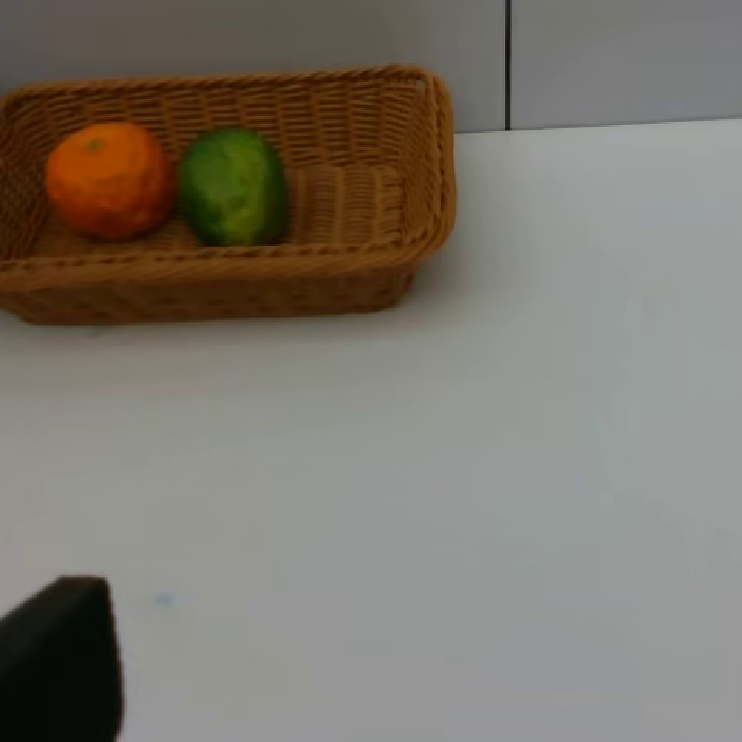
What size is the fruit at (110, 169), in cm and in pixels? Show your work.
Actual size ≈ 6.8 cm
Opposite edges: (110, 122), (110, 238)
Size in the image = 238 − 122 = 116 px
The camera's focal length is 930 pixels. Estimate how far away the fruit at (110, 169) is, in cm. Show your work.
Distance from the camera = focal length × actual size ÷ size in the image = 930 × 6.8 ÷ 116 = 54.5 cm
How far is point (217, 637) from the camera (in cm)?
39.9
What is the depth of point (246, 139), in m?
0.538
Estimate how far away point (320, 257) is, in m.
0.474
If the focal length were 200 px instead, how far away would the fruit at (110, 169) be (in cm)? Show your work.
Distance from the camera = focal length × actual size ÷ size in the image = 200 × 6.8 ÷ 116 = 11.7 cm
